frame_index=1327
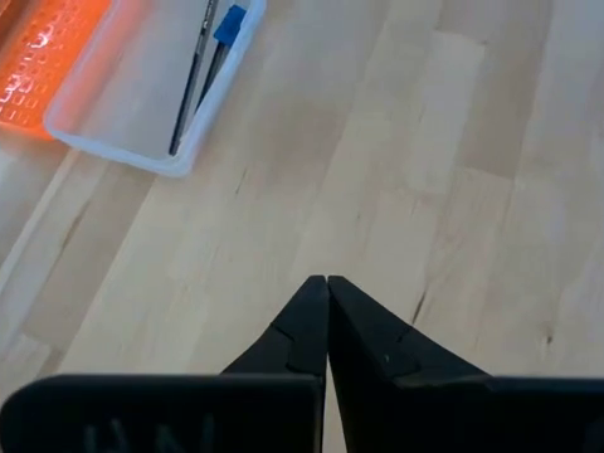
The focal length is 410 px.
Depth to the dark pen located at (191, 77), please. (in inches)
around 15.0 in
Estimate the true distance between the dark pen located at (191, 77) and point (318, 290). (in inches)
around 13.4 in
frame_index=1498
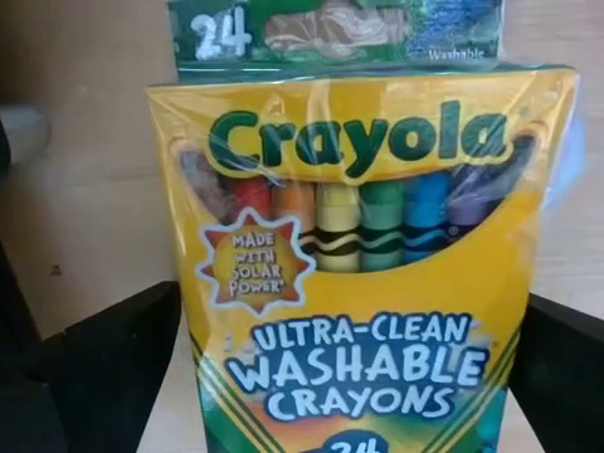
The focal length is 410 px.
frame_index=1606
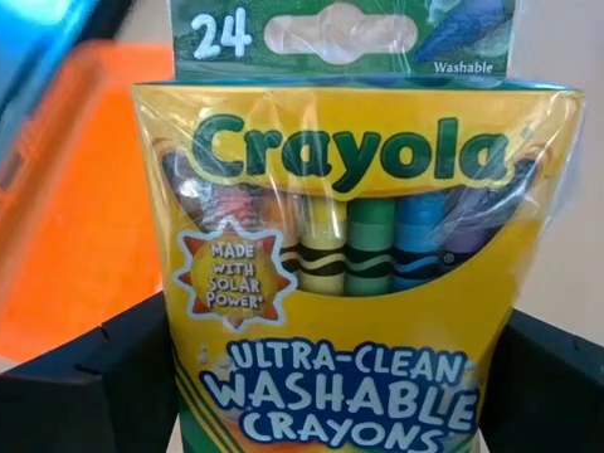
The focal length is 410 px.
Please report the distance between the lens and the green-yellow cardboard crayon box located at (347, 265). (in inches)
around 2.7 in
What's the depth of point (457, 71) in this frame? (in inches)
around 3.2 in
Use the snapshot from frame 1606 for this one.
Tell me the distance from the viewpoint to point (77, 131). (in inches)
around 11.9 in
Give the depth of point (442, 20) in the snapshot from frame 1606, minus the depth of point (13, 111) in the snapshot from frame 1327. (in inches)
-12.0 in
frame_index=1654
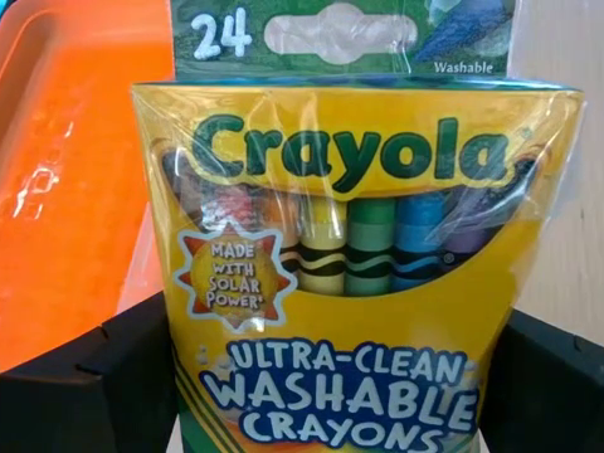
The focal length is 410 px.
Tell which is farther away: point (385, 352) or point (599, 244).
point (599, 244)
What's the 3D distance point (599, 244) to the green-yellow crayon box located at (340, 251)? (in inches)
around 5.5 in
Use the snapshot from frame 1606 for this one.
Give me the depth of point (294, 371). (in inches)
around 3.0 in
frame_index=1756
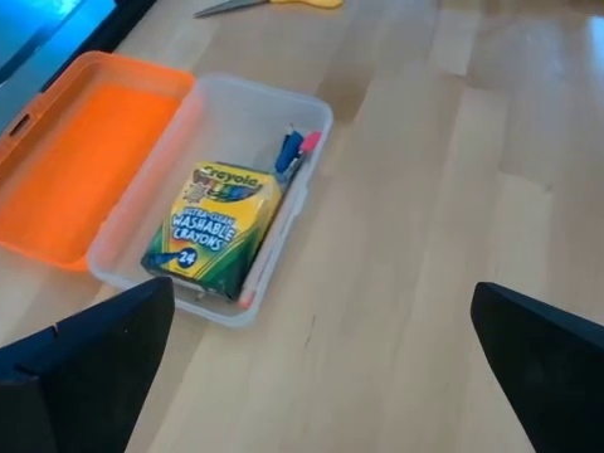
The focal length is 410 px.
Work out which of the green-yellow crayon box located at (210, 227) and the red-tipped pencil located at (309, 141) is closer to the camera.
the green-yellow crayon box
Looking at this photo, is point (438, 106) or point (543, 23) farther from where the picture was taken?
point (543, 23)
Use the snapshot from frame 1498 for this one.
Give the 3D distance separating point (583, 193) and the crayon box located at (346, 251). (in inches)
around 2.9 in
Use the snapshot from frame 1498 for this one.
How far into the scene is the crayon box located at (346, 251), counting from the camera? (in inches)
around 3.0 in
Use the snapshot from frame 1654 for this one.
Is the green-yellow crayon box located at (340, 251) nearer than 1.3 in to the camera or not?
no
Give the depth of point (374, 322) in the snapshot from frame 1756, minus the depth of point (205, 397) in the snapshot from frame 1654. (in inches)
9.0 in
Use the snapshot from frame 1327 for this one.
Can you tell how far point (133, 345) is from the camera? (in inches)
around 11.9 in
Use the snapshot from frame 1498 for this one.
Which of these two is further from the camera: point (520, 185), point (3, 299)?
point (3, 299)
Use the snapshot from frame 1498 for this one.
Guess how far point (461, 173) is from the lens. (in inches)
around 2.8 in
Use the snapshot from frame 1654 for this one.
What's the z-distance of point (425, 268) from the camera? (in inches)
around 2.7 in
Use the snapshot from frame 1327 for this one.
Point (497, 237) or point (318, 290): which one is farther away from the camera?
point (497, 237)
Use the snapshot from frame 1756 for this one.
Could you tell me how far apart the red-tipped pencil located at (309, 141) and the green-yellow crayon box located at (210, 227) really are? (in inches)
around 4.8 in
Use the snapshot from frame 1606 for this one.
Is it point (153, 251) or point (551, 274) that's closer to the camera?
point (551, 274)
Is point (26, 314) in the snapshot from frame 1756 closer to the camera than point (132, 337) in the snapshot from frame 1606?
no
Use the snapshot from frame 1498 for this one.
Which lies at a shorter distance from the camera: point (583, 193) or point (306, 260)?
point (306, 260)
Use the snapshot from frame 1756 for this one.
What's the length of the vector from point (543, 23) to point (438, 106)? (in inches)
around 7.8 in
